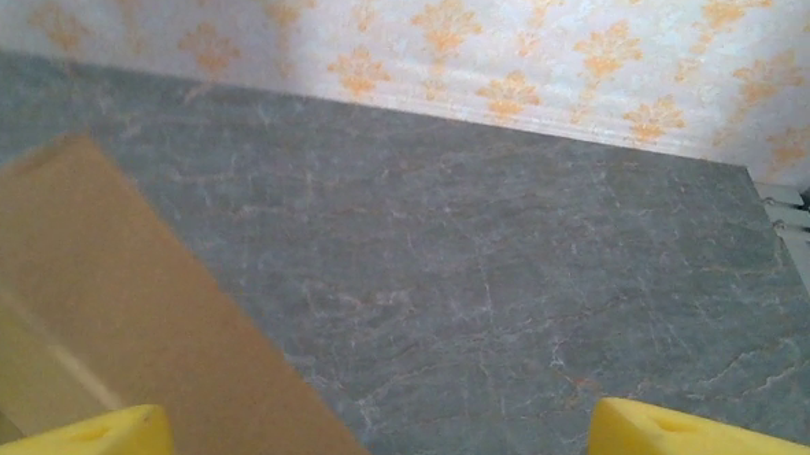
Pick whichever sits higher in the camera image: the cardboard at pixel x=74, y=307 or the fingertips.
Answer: The cardboard at pixel x=74, y=307 is higher in the camera image.
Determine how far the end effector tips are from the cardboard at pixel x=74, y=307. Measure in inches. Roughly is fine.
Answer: Right now, the cardboard at pixel x=74, y=307 is 3 in from the gripper tips.
